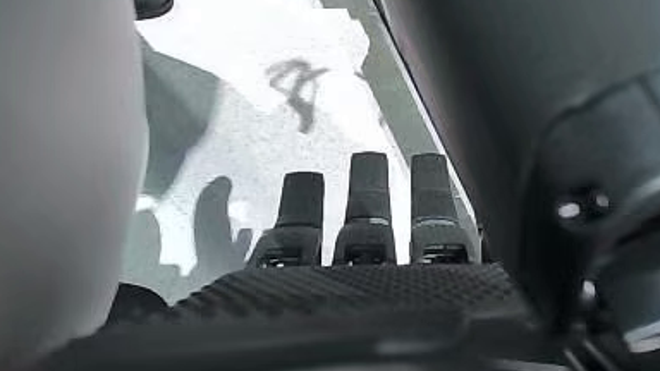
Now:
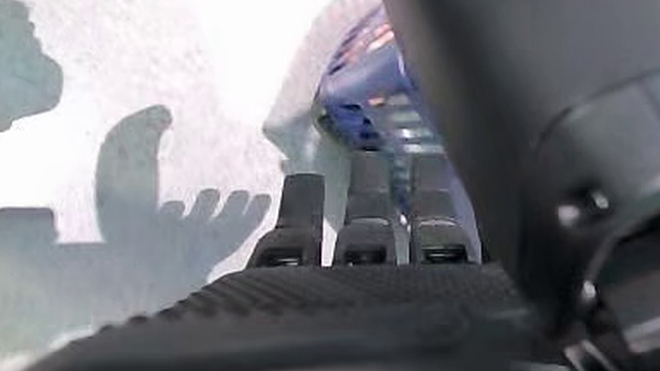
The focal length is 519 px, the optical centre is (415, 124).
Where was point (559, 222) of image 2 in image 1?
on the gripper
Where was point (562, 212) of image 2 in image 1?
on the gripper
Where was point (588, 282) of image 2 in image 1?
on the gripper
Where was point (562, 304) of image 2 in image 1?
on the gripper
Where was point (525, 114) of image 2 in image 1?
on the gripper
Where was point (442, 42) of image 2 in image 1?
on the gripper
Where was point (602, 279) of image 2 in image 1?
on the gripper
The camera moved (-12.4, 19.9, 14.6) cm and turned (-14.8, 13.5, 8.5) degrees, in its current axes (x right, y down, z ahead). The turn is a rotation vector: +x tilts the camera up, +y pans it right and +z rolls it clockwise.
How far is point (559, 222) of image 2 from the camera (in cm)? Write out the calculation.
Same point in image 1: it moves with the camera, so can't triangulate
Estimated depth ≈ 5.7 cm
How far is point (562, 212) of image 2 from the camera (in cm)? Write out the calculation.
Same point in image 1: it moves with the camera, so can't triangulate
Estimated depth ≈ 5.7 cm
